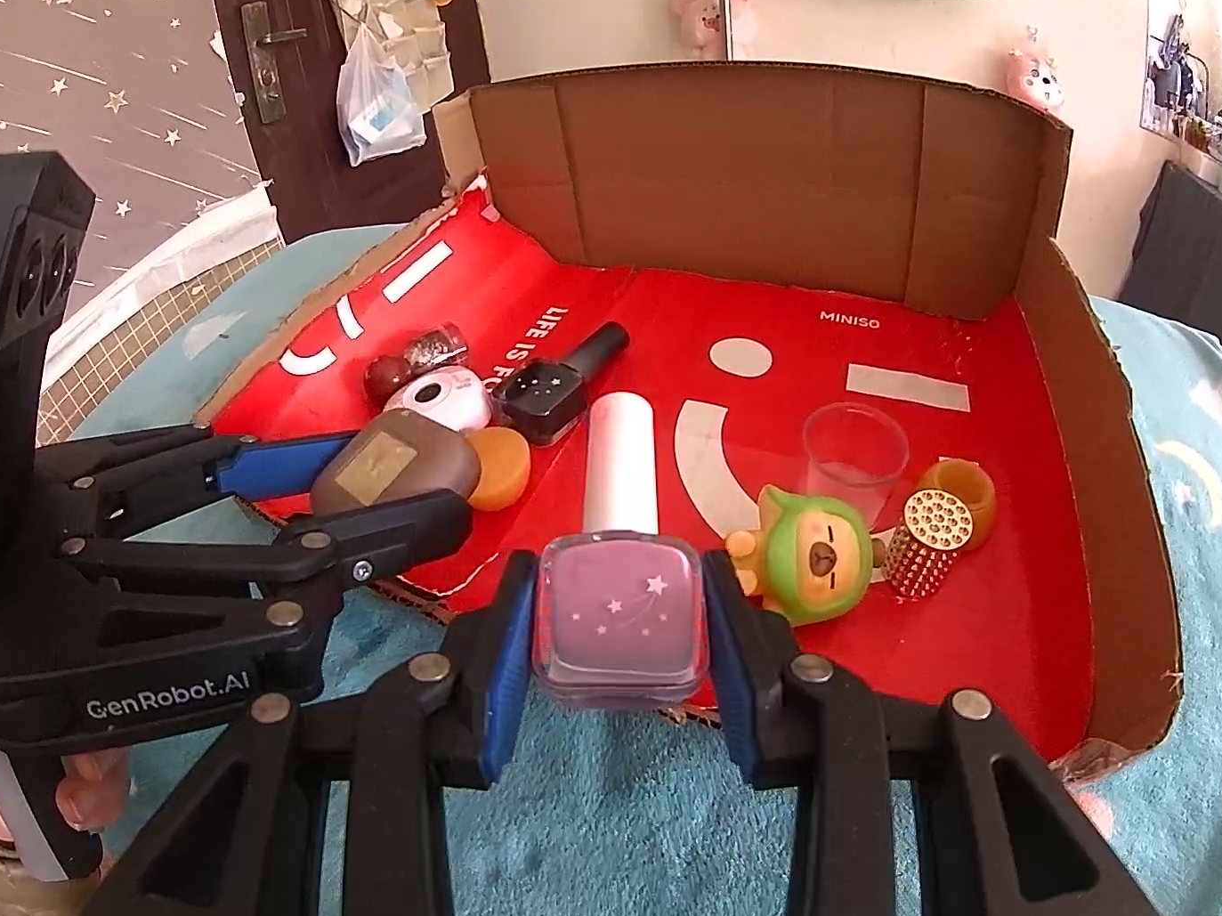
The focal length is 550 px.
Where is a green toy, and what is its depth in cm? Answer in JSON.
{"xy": [813, 567], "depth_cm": 14.7}
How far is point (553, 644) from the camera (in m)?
0.100
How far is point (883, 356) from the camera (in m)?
0.264
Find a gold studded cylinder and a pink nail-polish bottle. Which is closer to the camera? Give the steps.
Gold studded cylinder: at (928, 540), depth ≈ 15.0 cm
Pink nail-polish bottle: at (621, 612), depth ≈ 10.3 cm
Comparison: 10.3 < 15.0
Answer: pink nail-polish bottle
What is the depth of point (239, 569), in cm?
8.9
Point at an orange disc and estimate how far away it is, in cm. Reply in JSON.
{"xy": [498, 466], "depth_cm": 21.0}
